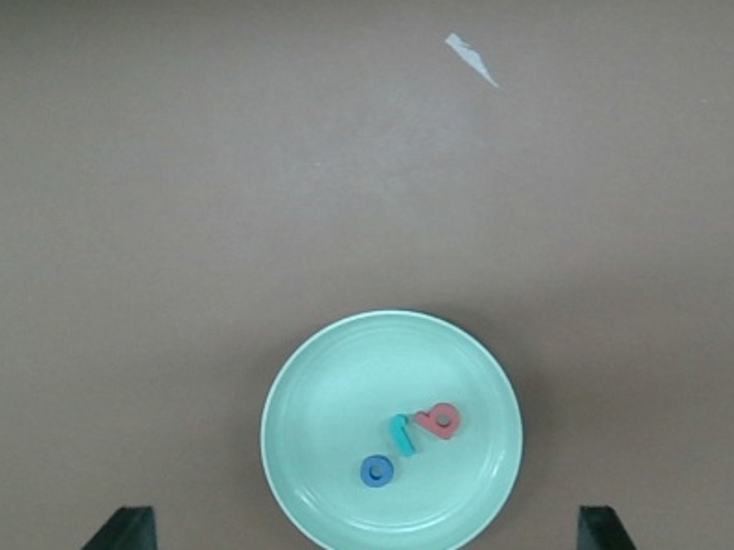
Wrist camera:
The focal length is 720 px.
Depth to the green plate at [319, 484], please. Report lengths in centimeters. That's 55.5 cm.
Is the green plate at [319, 484] on the left or right of the gripper as seen in the photo? Left!
